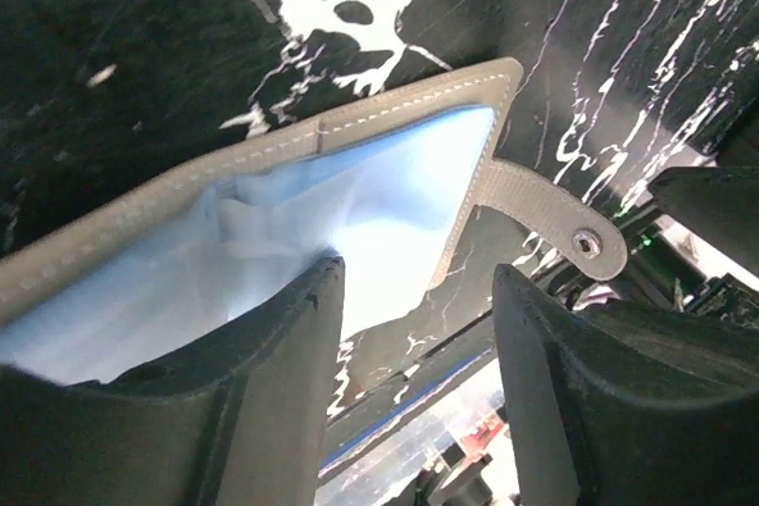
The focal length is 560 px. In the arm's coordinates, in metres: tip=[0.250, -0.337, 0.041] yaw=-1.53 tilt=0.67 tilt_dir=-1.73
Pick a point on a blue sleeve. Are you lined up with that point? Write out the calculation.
Blue sleeve: at (275, 212)
Where the gripper would land if lowered vertically: (386, 236)
Offset right in the image ≈ -0.025 m
Offset up in the image ≈ 0.038 m
Image right, in the arm's axes = (cos(yaw), sin(yaw)) = (cos(-1.53), sin(-1.53)) = (0.041, -0.999)
Image up, in the arm's axes = (-sin(yaw), cos(yaw)) = (0.999, 0.041)
Move = offset right · image right + offset up · image up = -0.025 · (0.041, -0.999) + 0.038 · (0.999, 0.041) = (0.037, 0.027) m
Target = tip + move = (0.250, -0.337) + (0.037, 0.027) = (0.287, -0.310) m
Distance to move = √(0.037² + 0.027²) = 0.046 m
Lined up (within 0.02 m)? 0.046 ≥ 0.02, so no
